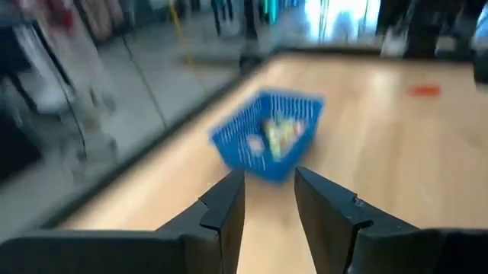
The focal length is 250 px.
remaining gripper advance to the blue basket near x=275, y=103? Round it. -> 31 centimetres
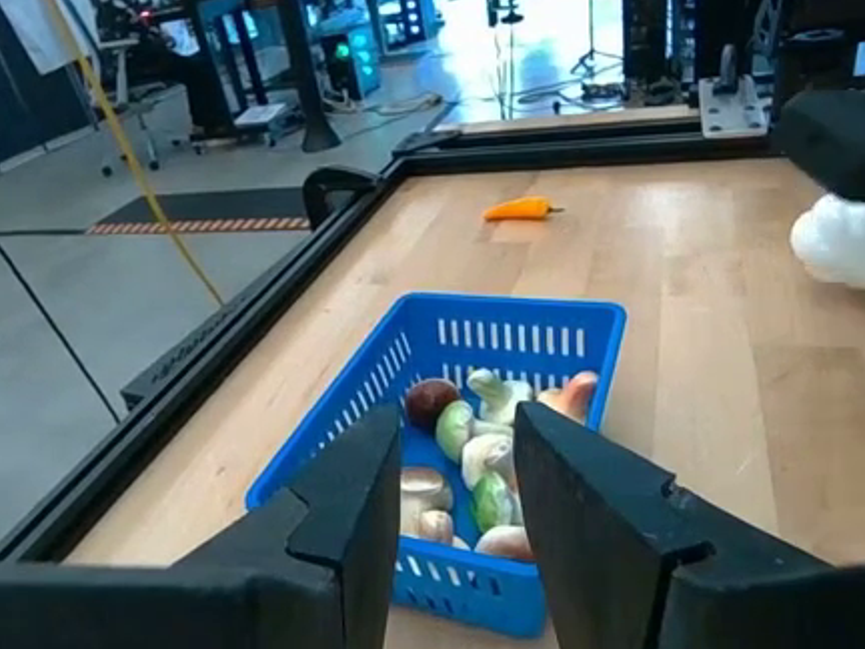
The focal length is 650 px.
remaining gripper advance to the blue basket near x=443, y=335? Round it. -> 22 centimetres
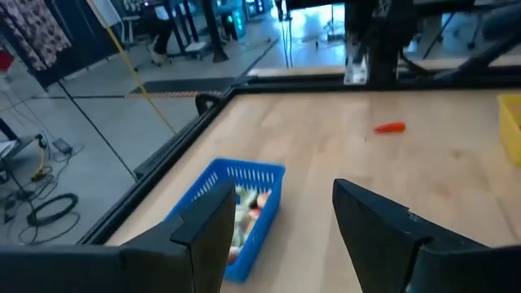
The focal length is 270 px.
remaining gripper advance to the blue perforated basket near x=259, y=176? Round it. -> 24 centimetres
